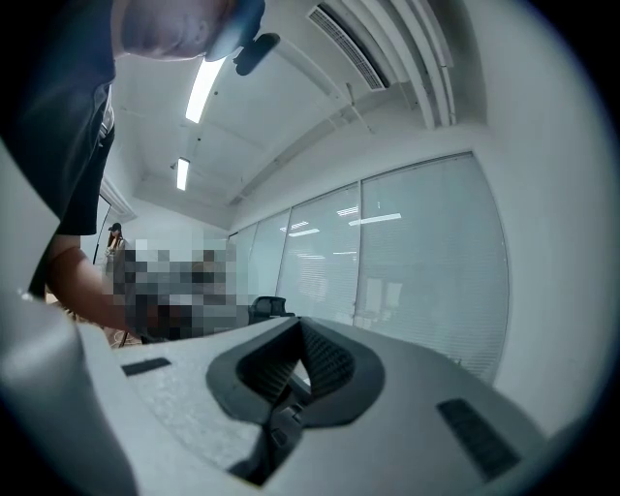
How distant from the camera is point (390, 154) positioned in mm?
1230

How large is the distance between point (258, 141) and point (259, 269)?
2245 millimetres

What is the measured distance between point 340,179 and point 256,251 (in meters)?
1.936

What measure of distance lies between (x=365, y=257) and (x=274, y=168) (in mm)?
2761

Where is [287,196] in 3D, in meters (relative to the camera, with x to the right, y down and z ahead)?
(-0.344, -0.860, 2.400)

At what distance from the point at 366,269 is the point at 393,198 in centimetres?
68.1

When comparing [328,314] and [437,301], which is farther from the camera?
[328,314]

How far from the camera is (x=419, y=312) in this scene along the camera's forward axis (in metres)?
0.815

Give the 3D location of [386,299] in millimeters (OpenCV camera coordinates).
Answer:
(602, 408, 1007)

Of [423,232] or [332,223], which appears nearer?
[423,232]

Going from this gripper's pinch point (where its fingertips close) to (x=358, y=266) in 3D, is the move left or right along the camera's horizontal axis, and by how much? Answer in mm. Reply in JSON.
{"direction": "right", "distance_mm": 459}

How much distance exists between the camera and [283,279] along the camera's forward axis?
1911 millimetres

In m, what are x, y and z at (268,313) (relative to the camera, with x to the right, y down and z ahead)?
(-0.320, 0.554, 1.131)

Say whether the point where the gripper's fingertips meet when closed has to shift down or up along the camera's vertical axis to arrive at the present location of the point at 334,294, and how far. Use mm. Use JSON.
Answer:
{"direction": "down", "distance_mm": 403}

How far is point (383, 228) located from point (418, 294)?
59.5 cm

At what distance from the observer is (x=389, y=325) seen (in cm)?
92.9

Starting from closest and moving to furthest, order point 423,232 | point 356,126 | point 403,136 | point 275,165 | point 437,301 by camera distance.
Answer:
point 437,301 < point 423,232 < point 403,136 < point 356,126 < point 275,165

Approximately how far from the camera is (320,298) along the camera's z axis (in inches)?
56.04

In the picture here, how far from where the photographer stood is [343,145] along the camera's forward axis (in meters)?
1.748

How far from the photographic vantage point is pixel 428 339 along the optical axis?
71.6cm

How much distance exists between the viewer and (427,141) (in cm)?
95.9

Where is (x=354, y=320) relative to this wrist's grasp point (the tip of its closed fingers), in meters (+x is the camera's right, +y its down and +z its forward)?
(0.402, 0.571, 1.026)

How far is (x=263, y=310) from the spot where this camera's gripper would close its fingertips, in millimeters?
1214

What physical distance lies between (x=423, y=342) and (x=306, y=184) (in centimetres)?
224.0

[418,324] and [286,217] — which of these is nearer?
[418,324]

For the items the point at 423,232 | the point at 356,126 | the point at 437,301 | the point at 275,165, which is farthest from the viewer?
the point at 275,165

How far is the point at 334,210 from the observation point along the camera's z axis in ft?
5.263
